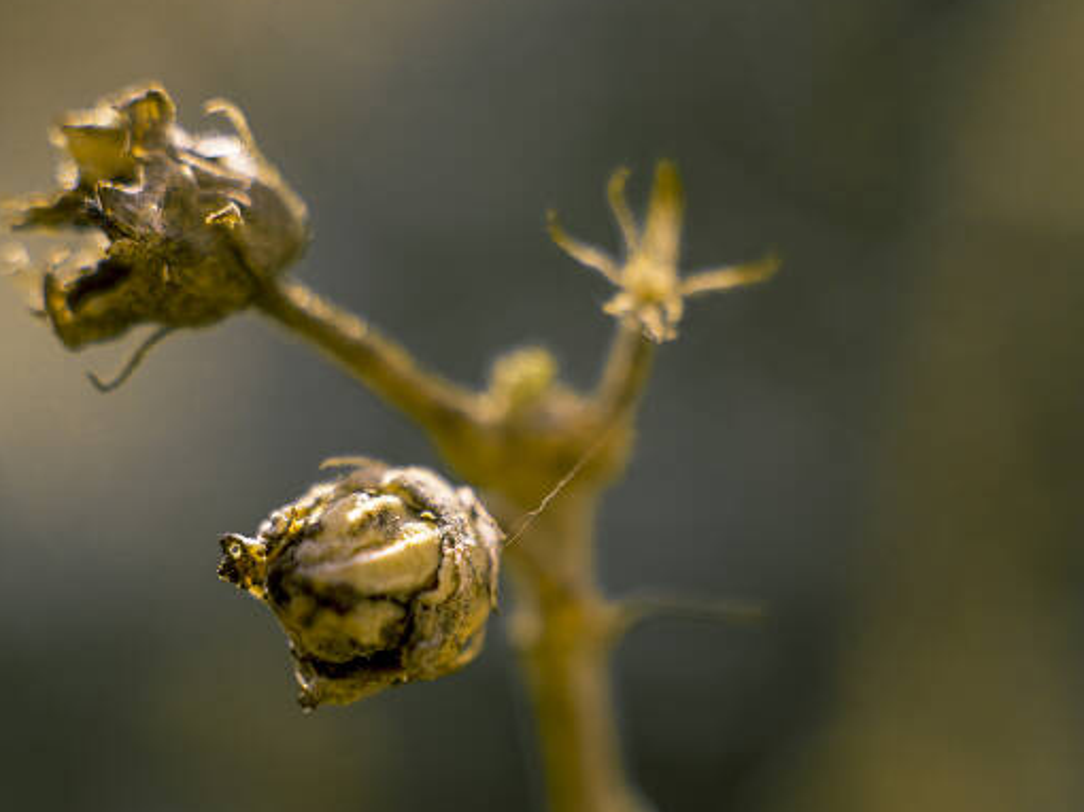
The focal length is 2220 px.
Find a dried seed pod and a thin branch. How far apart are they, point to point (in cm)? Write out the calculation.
Dried seed pod: at (158, 220), depth ≈ 9.7 cm
Thin branch: at (373, 358), depth ≈ 10.2 cm
Difference across the image ≈ 1.1 cm
Depth difference = 10.2 − 9.7 = 0.5 cm
Straight-line distance = √(difference across the image² + depth difference²) = √(1.1² + 0.5²) = 1.2 cm
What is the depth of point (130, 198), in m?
0.097
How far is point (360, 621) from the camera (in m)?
0.089
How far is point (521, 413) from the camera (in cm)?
10.7
